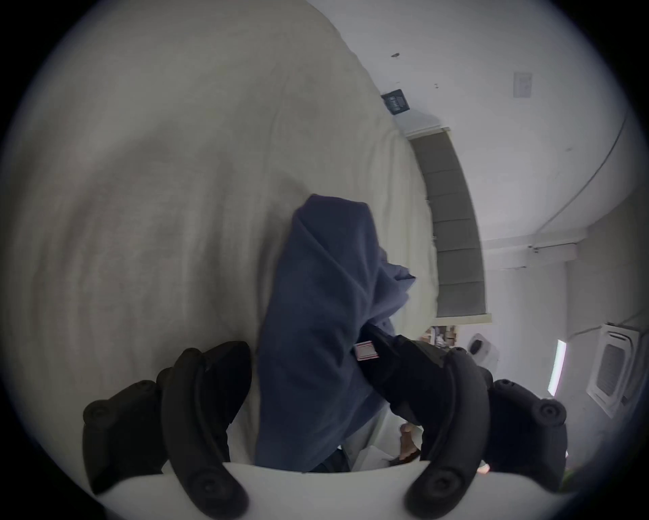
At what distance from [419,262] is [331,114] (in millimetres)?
555

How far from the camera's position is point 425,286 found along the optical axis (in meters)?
0.68

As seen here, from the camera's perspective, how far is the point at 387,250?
1.026ft

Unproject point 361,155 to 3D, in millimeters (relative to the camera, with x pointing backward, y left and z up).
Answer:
(-247, -52, 151)

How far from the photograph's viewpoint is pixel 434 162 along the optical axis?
0.93 metres

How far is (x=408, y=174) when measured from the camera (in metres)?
0.62

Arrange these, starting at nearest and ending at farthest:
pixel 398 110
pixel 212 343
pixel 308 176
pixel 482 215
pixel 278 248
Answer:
pixel 212 343, pixel 278 248, pixel 308 176, pixel 398 110, pixel 482 215

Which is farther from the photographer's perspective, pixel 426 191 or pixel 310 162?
pixel 426 191

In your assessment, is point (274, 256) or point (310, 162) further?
point (310, 162)

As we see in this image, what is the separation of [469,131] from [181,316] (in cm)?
170.1

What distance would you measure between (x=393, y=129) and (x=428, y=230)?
0.49 meters

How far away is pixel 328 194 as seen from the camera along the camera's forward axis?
16.6 cm

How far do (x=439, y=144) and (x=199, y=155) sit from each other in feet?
4.41

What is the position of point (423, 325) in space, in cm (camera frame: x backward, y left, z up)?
(-60.0, -34.7, -23.0)

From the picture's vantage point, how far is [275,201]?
0.11m

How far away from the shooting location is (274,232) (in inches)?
4.35

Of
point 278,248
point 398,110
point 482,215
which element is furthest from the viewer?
point 482,215

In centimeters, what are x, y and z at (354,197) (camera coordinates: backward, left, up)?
(-21.3, -3.4, 7.4)

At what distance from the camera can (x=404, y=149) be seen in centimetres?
67.5

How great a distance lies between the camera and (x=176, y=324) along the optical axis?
0.202 feet

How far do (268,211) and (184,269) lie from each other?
0.06 m

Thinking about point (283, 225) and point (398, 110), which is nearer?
point (283, 225)

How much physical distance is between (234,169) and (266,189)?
0.079 feet
